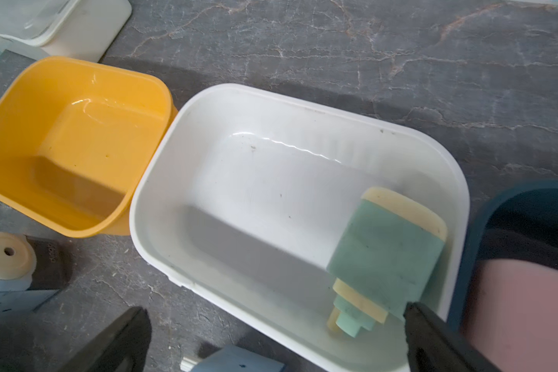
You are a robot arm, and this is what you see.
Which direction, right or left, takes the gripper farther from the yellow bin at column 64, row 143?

Right.

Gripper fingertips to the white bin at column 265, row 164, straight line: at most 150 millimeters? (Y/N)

N.

